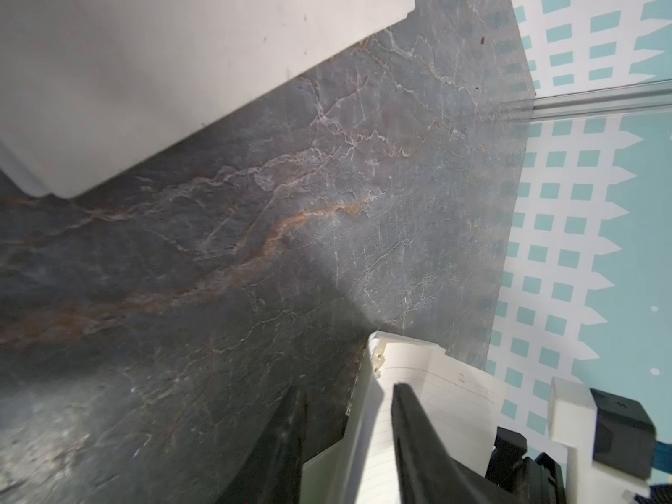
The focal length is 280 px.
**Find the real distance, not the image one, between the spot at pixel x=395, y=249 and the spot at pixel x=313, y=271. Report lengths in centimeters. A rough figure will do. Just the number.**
9

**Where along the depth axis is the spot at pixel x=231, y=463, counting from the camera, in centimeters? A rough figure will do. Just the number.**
14

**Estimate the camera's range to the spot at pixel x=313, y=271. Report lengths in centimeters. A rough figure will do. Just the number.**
16

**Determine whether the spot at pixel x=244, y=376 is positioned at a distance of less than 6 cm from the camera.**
No.

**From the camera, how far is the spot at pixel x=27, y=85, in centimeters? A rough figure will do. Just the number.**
7

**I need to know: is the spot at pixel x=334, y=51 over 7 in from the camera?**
No.

